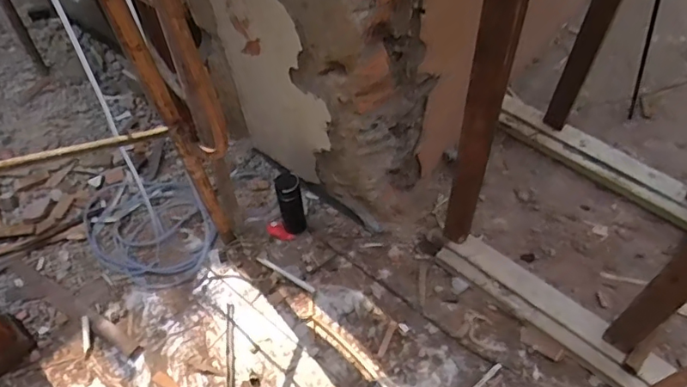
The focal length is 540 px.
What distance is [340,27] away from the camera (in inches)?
40.68

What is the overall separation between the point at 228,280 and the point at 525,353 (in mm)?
825

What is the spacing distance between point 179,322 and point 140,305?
132 millimetres

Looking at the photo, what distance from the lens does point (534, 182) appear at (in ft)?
5.563

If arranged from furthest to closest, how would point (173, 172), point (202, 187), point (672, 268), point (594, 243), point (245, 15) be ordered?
point (173, 172) > point (594, 243) > point (202, 187) > point (245, 15) > point (672, 268)

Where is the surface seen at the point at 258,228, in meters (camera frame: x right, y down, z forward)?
(-0.256, 0.105, 1.621)

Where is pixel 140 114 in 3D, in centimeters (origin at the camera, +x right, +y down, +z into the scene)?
(-71.8, -27.8, 189.3)

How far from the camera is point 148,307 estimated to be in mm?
1502

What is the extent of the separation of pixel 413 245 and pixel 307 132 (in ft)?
1.502

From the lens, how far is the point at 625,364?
131.2cm

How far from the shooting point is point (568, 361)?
1.354 metres

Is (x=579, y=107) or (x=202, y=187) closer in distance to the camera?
(x=202, y=187)

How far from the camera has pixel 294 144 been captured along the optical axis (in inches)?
59.00

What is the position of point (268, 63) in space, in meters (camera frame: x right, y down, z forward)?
(-0.179, -0.311, 1.278)

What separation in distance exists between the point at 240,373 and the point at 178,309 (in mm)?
265

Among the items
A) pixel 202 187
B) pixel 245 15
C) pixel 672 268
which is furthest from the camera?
pixel 202 187

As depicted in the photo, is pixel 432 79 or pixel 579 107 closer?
pixel 432 79

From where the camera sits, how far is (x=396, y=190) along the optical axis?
1576 mm

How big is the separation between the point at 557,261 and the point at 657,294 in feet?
1.393

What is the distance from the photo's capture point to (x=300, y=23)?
1.091 meters

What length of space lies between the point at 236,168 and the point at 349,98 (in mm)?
624

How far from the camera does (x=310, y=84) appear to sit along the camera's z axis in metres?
1.225
